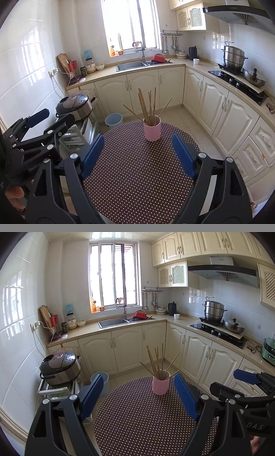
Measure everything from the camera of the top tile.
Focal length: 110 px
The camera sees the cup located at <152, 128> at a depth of 0.45 m.
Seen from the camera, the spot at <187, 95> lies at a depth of 1.51 m.
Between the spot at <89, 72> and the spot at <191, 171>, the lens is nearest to the spot at <191, 171>.
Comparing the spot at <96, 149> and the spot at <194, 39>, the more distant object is the spot at <194, 39>.
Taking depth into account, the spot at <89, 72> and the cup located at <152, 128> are 1.48 m apart.
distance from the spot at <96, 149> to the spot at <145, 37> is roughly 2.00 m
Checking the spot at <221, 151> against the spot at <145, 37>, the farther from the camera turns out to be the spot at <145, 37>.
